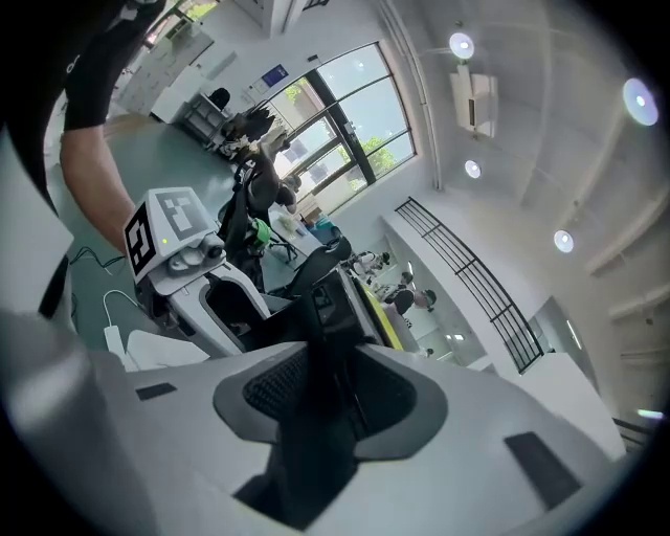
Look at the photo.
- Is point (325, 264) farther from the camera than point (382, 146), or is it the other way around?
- That would be point (382, 146).
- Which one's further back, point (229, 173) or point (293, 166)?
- It would be point (293, 166).
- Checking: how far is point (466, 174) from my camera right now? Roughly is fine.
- Point (466, 174) sits about 3.8 meters away.
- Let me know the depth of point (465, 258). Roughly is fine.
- About 3.6 meters from the camera.
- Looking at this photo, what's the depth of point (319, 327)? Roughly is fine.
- Looks like 0.1 meters.
